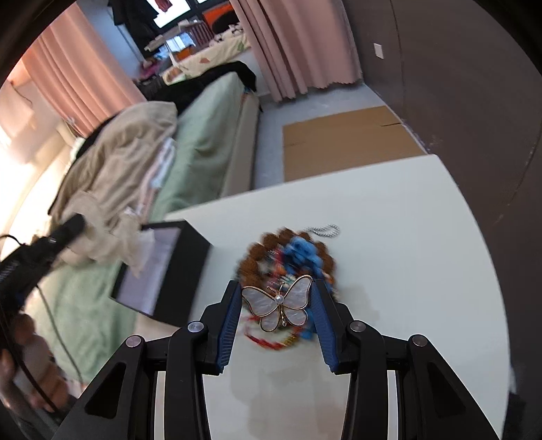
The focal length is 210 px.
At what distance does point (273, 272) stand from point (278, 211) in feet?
0.31

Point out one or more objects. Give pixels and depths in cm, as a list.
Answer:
- white-and-gold butterfly brooch [280, 303]: 12.9 cm
- white table [393, 257]: 17.6 cm

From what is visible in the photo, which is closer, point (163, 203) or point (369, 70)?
point (163, 203)

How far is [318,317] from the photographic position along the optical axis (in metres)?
0.09

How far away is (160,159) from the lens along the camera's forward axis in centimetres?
49.2

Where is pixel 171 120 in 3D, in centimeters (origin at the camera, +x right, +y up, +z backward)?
(-33.0, 33.5, -60.9)

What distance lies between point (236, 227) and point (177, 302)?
0.12m

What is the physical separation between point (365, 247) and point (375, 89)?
1.42 metres

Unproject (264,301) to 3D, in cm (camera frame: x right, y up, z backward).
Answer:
(-0.4, -5.2, -13.0)

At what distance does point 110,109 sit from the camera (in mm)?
1338

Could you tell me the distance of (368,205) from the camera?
21.9 centimetres

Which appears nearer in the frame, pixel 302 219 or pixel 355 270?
pixel 355 270

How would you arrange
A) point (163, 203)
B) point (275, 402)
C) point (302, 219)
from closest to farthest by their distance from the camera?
point (275, 402) < point (302, 219) < point (163, 203)

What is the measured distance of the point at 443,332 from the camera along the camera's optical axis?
11.6 centimetres

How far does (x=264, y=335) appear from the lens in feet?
0.59

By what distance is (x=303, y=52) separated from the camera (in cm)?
110.1

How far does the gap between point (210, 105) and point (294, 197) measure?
0.64 meters

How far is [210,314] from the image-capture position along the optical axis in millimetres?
86
